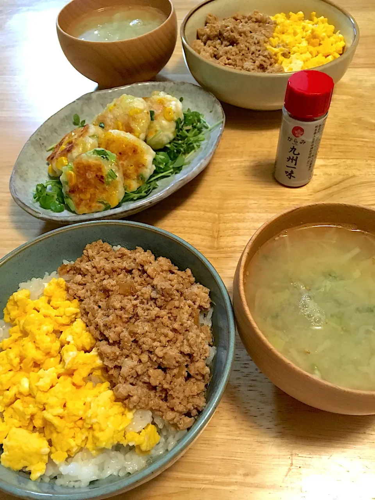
Before I do anything, I need to know how wide the red bottle cap at (x=308, y=94) is. I need it in mm.
I'd estimate 38 mm.

What's the real length of the spice bottle at (x=302, y=126), longest dimension? I need it in mm.
It measures roughly 94 mm.

How wide is the spice bottle at (x=302, y=126), so I know how far to open the claw? I need it in mm.
It's about 32 mm across.

What's the tsukune patty at (x=92, y=182)'s width? I need it in mm.
That'd be about 57 mm.

longest dimension the oval ceramic plate at (x=88, y=110)
I need it in mm.
Roughly 202 mm.

distance camera the oval ceramic plate at (x=88, y=110)
I need it in mm.
541 mm or so.

So how far away from us is the spice bottle at (x=302, y=126) in this picture? I need it in mm.
Depth: 442 mm.

